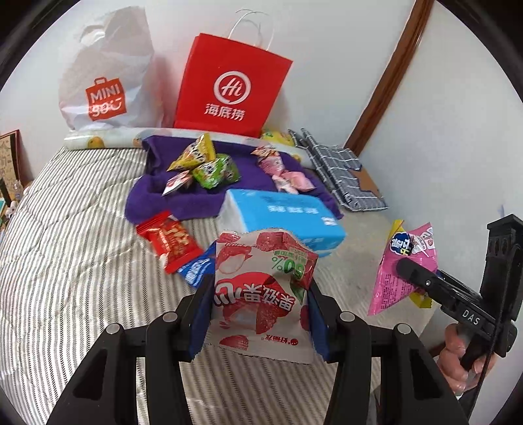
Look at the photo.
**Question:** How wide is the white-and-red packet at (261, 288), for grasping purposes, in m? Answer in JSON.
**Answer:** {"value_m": 0.048}

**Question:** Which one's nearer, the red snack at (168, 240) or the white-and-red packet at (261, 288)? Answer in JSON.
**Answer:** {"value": "white-and-red packet"}

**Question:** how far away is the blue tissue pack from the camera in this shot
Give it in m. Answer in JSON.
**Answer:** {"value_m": 0.230}

